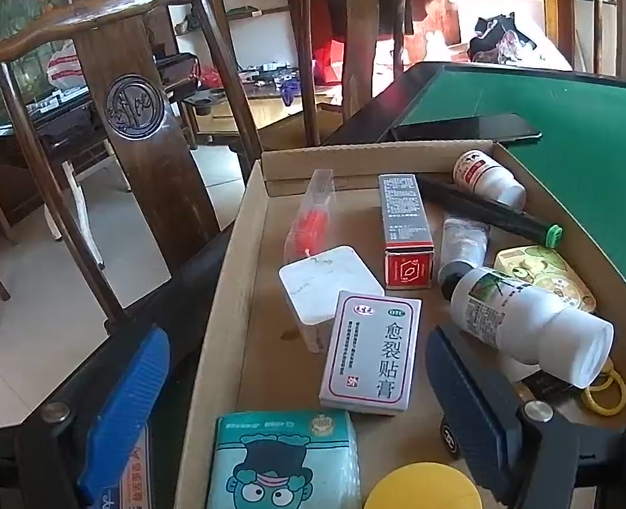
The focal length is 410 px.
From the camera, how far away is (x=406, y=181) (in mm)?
285

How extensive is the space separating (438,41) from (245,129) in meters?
1.767

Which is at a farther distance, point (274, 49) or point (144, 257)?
point (274, 49)

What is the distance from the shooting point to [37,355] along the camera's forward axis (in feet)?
4.242

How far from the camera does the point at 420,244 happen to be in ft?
0.738

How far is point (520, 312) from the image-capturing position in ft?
0.520

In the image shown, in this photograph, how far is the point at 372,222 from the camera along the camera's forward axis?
297 mm

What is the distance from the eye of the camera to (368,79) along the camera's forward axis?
1.021m

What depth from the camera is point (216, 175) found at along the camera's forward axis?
2292mm

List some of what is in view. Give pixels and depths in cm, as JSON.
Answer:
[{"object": "white-and-pink medicine box", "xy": [370, 351], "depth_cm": 15.5}, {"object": "teal tissue pack", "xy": [281, 492], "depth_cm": 13.5}, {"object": "red carton", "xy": [406, 233], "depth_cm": 23.5}, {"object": "shallow cardboard box", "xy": [249, 233], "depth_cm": 27.1}]

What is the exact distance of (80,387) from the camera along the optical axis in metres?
0.076

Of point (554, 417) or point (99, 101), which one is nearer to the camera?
point (554, 417)

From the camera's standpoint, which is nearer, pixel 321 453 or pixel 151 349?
pixel 151 349

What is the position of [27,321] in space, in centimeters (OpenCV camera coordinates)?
(-122.2, 32.1, 145.3)

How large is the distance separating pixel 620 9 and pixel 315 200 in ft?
6.838

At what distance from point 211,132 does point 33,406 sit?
2051 millimetres

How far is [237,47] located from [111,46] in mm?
2456

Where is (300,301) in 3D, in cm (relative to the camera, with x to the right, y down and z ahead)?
(-0.6, 2.4, 21.0)
